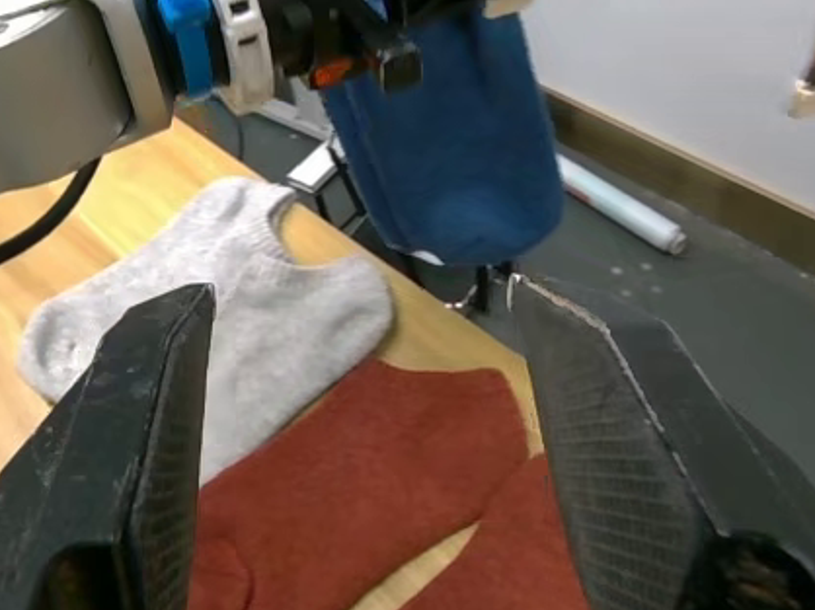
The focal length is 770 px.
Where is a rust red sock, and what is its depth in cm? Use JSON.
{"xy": [404, 455], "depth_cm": 35.7}
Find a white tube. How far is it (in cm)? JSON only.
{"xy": [620, 207], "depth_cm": 115.1}
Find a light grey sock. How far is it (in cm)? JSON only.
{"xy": [295, 324], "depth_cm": 41.4}
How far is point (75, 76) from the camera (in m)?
0.20
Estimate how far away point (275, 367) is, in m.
0.40
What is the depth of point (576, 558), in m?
0.08
